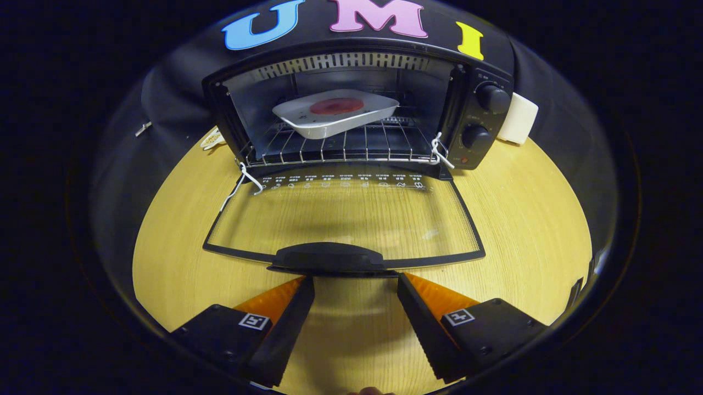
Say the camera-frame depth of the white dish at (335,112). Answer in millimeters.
The white dish at (335,112) sits about 201 mm away.

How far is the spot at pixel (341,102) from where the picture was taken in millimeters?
I'd say 223 mm.

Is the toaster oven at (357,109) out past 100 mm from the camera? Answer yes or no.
Yes.

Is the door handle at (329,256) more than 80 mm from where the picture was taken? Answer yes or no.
Yes.

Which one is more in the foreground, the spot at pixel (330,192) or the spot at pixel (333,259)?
The spot at pixel (333,259), by the look of it.

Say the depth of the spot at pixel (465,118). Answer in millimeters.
It's 149 mm away.

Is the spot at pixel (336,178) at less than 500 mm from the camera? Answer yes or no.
Yes.

